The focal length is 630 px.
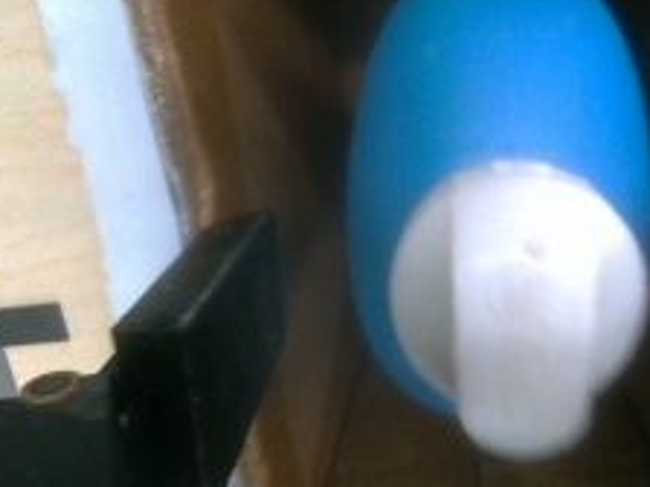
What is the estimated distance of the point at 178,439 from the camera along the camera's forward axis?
74 millimetres

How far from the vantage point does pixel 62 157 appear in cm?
31.5

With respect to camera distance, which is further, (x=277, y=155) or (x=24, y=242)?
(x=24, y=242)

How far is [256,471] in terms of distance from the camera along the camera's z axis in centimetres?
11.6

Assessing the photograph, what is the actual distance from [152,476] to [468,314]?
1.72 inches

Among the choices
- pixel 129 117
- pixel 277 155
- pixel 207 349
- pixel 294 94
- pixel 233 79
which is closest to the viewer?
pixel 207 349

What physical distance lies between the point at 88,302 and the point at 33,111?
96 millimetres

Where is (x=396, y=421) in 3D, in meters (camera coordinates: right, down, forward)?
(0.020, 0.049, 0.173)

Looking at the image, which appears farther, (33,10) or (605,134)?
(33,10)

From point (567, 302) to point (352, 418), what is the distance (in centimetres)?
11.5

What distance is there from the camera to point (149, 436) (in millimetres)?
75

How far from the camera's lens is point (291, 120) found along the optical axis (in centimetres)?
17.0

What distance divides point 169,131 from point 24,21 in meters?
0.233

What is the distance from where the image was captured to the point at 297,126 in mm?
175

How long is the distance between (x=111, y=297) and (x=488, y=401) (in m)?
0.258

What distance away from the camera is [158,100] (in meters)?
0.108

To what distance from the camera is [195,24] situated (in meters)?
0.118

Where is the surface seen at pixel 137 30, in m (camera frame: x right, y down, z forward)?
(-0.029, -0.034, 0.105)

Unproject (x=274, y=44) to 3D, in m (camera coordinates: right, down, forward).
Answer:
(-0.012, -0.051, 0.163)

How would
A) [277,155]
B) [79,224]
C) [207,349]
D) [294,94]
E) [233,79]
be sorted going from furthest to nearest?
1. [79,224]
2. [294,94]
3. [277,155]
4. [233,79]
5. [207,349]

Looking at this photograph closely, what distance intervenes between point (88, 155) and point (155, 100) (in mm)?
207

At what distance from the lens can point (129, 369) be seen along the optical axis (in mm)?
72

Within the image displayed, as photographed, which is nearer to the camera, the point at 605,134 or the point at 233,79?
the point at 605,134
